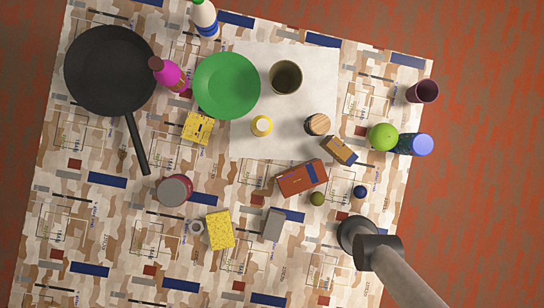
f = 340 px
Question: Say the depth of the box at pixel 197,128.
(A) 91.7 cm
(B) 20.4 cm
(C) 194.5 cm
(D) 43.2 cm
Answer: A

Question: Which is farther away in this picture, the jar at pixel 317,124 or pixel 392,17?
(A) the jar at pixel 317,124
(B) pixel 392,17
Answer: B

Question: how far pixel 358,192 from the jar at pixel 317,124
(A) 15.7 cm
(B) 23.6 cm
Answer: B

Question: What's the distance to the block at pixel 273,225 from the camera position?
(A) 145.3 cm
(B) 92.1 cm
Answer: B

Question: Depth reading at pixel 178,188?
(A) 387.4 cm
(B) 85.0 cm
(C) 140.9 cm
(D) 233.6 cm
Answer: B

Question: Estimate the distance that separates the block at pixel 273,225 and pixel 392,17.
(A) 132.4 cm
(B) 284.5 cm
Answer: A

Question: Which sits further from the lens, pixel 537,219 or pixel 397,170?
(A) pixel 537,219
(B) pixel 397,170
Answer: A

